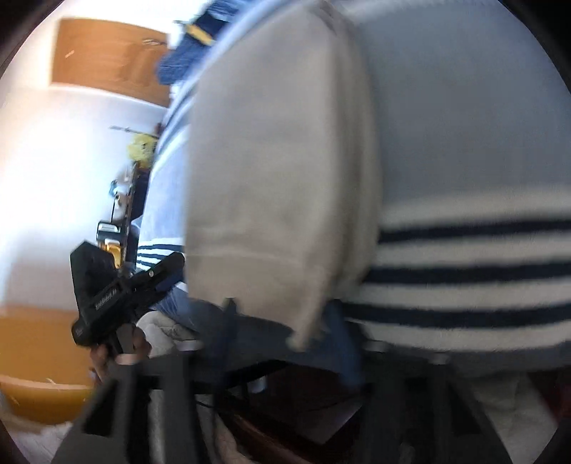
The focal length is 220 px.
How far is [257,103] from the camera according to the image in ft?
0.602

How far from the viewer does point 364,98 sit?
0.133 meters

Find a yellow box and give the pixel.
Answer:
(39, 361)

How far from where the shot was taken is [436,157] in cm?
10.0

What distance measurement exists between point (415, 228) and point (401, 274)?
0.028m

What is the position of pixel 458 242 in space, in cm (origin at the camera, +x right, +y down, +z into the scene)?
(9.5, -0.2, 9.2)

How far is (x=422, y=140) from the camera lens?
0.106 meters

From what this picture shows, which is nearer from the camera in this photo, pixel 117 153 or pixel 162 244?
pixel 162 244

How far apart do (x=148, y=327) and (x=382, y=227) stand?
44.6 cm

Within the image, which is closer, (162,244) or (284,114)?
(284,114)

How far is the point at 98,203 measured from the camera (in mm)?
1426

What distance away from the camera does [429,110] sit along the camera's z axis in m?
0.100

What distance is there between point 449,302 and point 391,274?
0.041 meters

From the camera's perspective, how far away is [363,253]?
133 mm

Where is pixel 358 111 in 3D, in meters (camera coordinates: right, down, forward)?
(0.056, -0.100, 0.135)

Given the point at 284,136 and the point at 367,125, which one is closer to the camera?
the point at 367,125

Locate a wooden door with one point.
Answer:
[106, 60]

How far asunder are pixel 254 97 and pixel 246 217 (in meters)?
0.126

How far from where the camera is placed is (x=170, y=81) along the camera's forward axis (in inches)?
30.72
